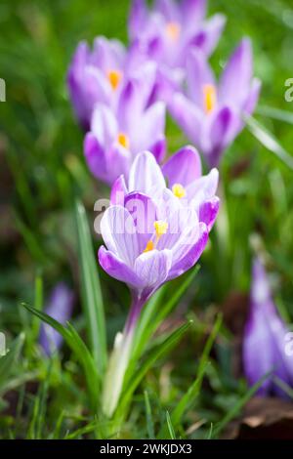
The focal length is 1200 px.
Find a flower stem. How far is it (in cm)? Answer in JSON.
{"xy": [120, 359], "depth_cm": 48.3}
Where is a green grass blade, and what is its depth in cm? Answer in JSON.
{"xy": [91, 290], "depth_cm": 51.0}
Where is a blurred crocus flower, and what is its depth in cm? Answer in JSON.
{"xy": [216, 102], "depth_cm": 56.4}
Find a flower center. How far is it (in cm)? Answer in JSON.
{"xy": [157, 234], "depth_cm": 44.9}
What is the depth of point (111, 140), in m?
0.524
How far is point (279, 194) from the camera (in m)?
0.635
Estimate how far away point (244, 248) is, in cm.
59.8
